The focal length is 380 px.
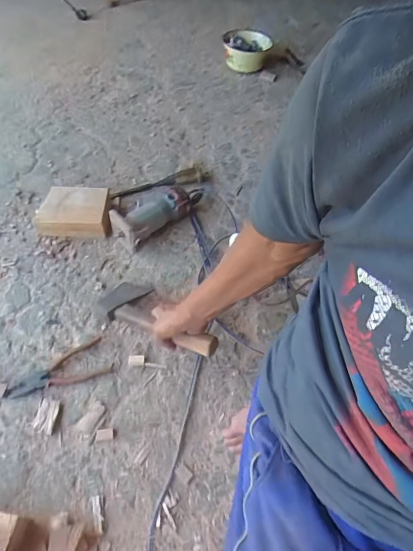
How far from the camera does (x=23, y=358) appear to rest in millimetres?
785

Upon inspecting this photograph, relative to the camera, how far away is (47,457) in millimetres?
690

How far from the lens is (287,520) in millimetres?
401

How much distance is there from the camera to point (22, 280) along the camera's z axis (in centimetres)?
88.2

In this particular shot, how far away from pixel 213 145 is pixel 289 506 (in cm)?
104.0

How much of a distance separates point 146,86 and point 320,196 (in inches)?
51.32

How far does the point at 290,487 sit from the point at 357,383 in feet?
0.511

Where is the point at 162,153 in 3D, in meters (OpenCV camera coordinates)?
(-0.134, -0.367, 1.147)

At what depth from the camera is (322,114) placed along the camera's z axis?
0.218m

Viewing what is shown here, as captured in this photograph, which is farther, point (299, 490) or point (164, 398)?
point (164, 398)

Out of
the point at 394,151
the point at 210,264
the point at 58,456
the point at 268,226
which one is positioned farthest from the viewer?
the point at 210,264

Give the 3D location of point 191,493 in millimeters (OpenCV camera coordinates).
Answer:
(-27, 382, 666)

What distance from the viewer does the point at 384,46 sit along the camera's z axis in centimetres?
19.6

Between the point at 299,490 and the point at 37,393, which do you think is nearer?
the point at 299,490

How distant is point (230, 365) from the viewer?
80.1 cm

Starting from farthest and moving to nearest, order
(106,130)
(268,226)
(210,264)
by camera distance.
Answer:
(106,130)
(210,264)
(268,226)

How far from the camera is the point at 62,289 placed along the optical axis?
34.46 inches

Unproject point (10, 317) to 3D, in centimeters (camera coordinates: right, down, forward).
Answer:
(-43.0, 9.3, 83.5)

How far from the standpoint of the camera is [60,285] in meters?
0.882

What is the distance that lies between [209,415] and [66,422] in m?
0.274

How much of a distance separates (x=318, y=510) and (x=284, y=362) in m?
0.156

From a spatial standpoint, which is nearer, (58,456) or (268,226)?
(268,226)

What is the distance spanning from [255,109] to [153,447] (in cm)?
111.7
